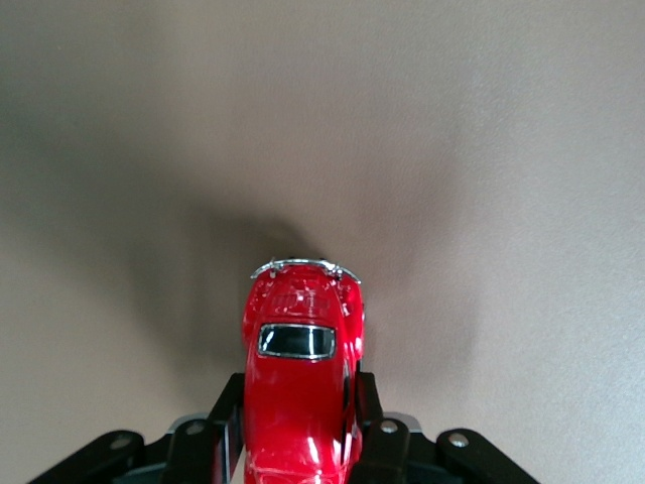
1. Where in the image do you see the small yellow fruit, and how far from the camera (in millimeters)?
The camera can't see the small yellow fruit from here.
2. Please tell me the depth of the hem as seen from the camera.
I can't tell, because I don't see any hem.
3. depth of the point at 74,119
approx. 155 millimeters
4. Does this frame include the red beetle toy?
yes
